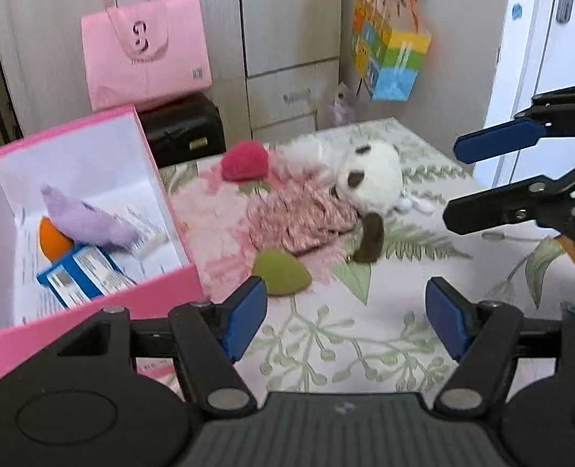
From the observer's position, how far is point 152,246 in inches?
15.79

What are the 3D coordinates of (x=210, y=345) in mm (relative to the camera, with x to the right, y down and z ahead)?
(-17, 24, 83)

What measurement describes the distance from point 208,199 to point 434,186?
28.3 centimetres

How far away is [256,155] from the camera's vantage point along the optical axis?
491 mm

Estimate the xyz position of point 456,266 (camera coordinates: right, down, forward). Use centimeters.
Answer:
(16.9, 3.6, 37.4)

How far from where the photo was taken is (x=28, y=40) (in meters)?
0.780

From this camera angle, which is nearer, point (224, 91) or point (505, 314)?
point (505, 314)

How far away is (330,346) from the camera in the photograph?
1.055 feet

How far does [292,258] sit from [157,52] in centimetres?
76.3

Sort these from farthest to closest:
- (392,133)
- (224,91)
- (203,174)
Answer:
(224,91) > (392,133) > (203,174)

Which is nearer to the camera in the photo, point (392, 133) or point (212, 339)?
point (212, 339)

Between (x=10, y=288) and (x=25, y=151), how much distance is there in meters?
0.161

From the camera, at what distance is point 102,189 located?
47.8cm

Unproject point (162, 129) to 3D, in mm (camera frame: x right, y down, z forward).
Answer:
(-312, -245, 916)

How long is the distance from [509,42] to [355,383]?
74.2 centimetres

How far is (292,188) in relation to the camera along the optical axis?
423 millimetres

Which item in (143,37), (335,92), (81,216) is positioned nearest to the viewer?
(81,216)

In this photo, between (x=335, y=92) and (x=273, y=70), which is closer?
(x=273, y=70)

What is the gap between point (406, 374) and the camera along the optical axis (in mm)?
294

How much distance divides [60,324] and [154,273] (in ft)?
0.546

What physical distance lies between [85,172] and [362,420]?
490 mm

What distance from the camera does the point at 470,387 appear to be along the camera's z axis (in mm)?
62

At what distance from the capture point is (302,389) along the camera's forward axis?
0.962ft
